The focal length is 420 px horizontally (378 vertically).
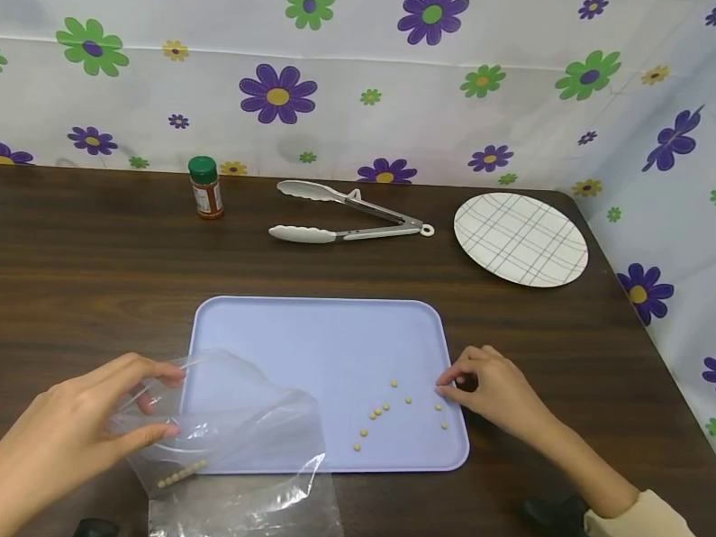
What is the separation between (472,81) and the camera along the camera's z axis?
0.550 metres

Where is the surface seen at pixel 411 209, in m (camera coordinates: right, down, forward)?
(0.082, -0.101, 0.662)

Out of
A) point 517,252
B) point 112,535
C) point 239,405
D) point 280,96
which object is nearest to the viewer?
point 112,535

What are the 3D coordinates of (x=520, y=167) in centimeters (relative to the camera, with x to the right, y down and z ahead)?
(25.7, -17.8, 70.8)

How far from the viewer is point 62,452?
22.6 cm

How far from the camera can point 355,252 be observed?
0.605 metres

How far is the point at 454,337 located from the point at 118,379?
395 mm

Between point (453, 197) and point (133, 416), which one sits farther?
point (453, 197)

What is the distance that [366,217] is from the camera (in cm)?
63.9

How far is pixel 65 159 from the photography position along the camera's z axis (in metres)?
0.593

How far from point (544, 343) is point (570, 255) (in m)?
0.182

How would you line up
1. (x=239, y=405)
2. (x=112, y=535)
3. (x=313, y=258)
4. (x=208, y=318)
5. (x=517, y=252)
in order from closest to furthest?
(x=112, y=535) → (x=239, y=405) → (x=208, y=318) → (x=313, y=258) → (x=517, y=252)

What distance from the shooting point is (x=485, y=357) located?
0.466 meters

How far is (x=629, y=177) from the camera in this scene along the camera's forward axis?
665mm

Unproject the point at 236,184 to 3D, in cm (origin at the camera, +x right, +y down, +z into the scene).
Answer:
(-19.4, -15.0, 65.5)

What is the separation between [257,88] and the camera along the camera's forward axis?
51.4 cm

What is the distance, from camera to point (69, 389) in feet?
0.809

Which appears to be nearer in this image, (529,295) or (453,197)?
(529,295)

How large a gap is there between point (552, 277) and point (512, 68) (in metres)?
0.312

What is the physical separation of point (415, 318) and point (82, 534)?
39.7 centimetres

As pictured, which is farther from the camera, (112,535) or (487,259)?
(487,259)

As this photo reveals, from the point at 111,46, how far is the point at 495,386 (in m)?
0.577

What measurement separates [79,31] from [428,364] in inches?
22.46
